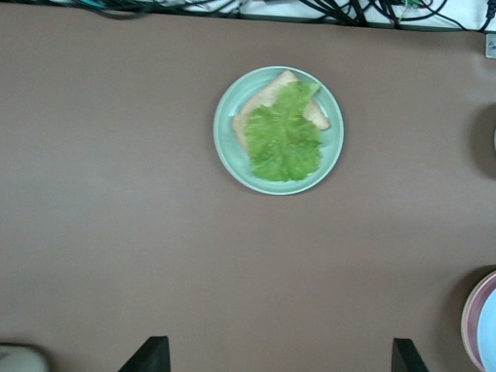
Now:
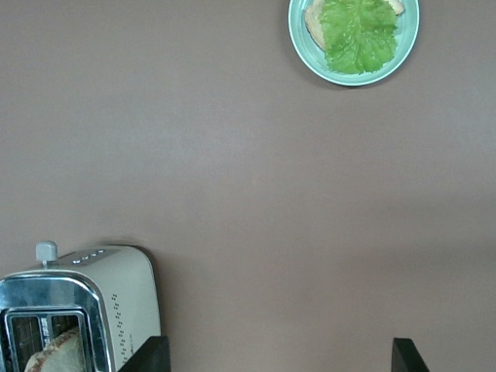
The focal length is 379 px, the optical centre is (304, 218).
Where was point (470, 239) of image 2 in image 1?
[388, 348]
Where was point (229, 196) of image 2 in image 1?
[142, 295]
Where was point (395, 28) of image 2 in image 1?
[319, 143]
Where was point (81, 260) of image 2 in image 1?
out of view
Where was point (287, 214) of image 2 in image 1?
[203, 317]
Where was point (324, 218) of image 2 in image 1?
[242, 323]
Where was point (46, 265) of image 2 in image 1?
out of view
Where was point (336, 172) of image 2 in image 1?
[256, 277]
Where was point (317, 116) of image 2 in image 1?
[239, 219]
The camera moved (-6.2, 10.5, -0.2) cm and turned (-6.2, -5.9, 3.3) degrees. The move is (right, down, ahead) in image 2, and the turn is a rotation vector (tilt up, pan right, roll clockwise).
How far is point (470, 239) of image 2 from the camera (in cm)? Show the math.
In image 1: (388, 348)
Lens distortion: small
With the camera's turn undone = (388, 348) rotated by (6.2, 5.9, -3.3) degrees = (433, 301)
Shift in y = 301 - 239 = 62 px
Pixels from centre = 301 - 218 = 83 px
Depth = (focal length * move down - pixels from centre * move ahead) / shift = (379 * 10.5 - 83 * (-0.2)) / 62 = (3979.5 - (-16.6)) / 62 = 3996.1 / 62 = 64.5 cm
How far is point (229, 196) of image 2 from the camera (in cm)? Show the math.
In image 1: (142, 295)
Lens distortion: small
With the camera's turn undone = (142, 295) rotated by (6.2, 5.9, -3.3) degrees = (192, 259)
Shift in y = 259 - 196 = 63 px
Pixels from centre = 259 - 218 = 41 px
Depth = (focal length * move down - pixels from centre * move ahead) / shift = (379 * 10.5 - 41 * (-0.2)) / 63 = (3979.5 - (-8.2)) / 63 = 3987.7 / 63 = 63.3 cm
